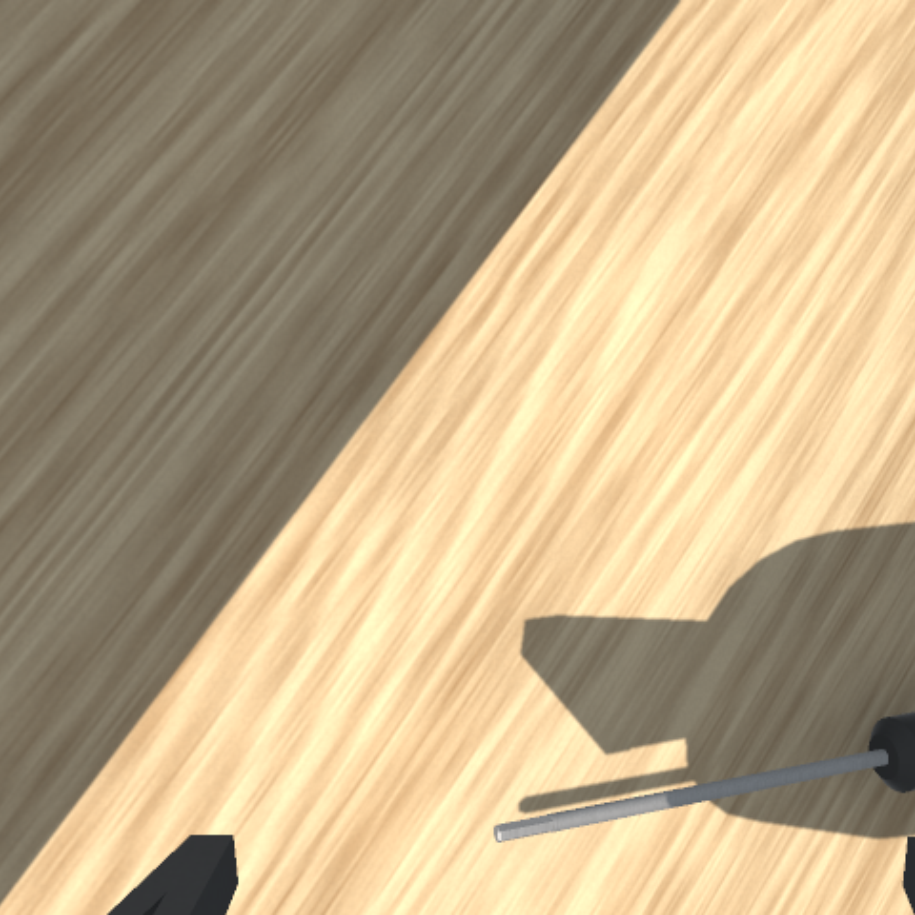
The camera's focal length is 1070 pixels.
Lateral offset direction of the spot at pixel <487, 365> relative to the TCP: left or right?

left

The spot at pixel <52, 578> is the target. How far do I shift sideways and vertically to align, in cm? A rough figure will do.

8 to the left, then 1 up

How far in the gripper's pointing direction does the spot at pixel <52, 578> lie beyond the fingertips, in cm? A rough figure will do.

5

